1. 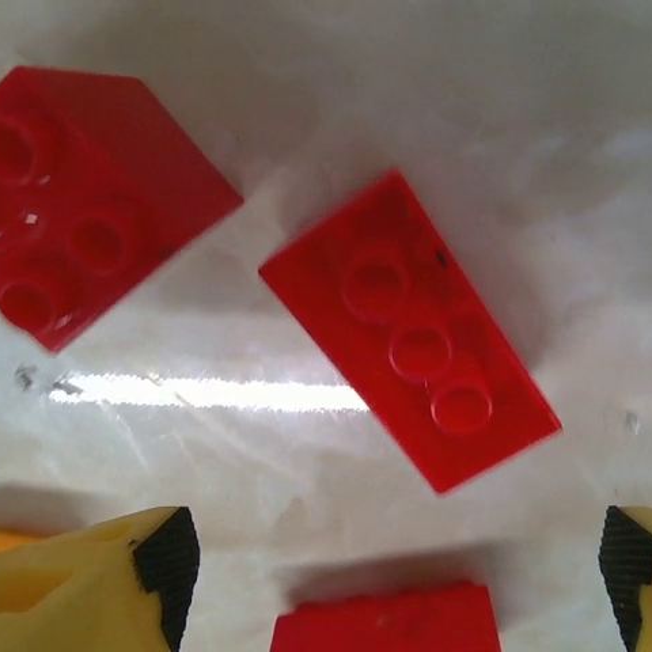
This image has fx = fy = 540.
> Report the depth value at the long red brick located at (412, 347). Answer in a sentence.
The long red brick located at (412, 347) sits about 104mm away.
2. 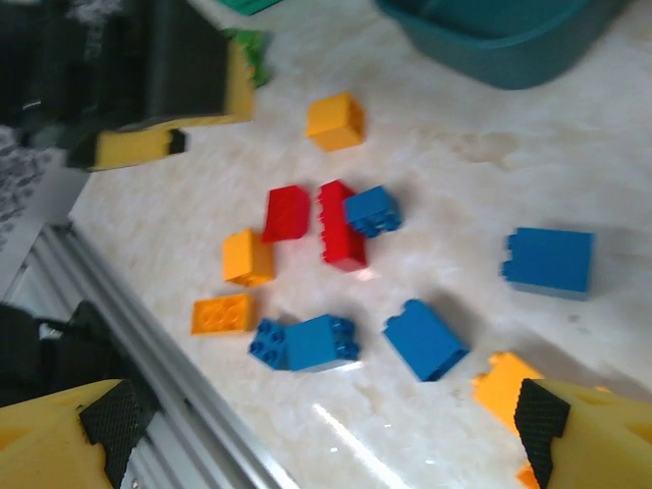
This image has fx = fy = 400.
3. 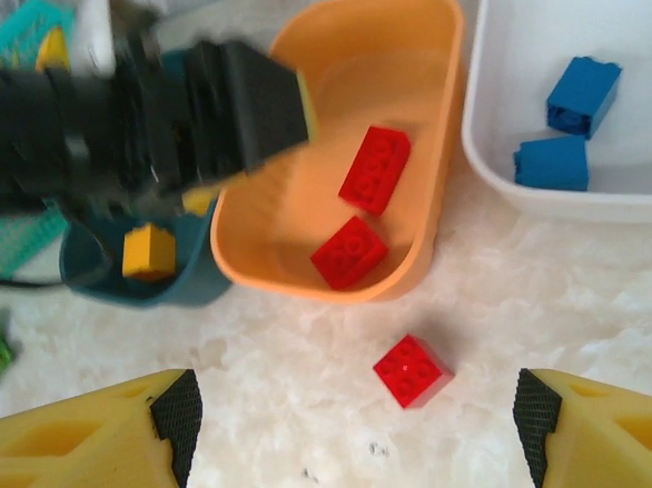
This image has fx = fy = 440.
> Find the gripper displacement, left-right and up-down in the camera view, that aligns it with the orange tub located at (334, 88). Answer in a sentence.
Translate 19mm left and 11mm up.
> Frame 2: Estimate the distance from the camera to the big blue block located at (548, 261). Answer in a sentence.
The depth is 213mm.
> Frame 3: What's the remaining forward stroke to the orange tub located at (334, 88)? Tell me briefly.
About 352mm, forward only.
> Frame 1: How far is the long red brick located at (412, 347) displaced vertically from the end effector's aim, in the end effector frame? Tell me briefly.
Looks like 25mm up.
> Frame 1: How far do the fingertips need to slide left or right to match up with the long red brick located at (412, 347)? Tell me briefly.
2mm right, roughly.
